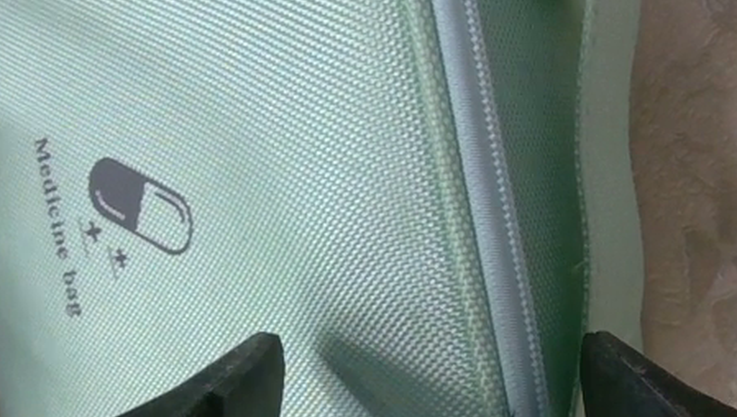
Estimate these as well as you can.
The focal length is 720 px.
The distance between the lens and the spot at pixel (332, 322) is 15 cm.
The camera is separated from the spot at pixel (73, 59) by 20 cm.
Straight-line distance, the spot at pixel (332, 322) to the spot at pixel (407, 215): 3 cm.
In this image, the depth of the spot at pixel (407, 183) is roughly 13 cm.
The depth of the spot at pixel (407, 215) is 13 cm.
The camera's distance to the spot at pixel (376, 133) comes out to 14 cm.
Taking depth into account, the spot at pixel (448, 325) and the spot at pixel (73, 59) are 13 cm apart.
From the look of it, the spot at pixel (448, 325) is 13 cm from the camera.
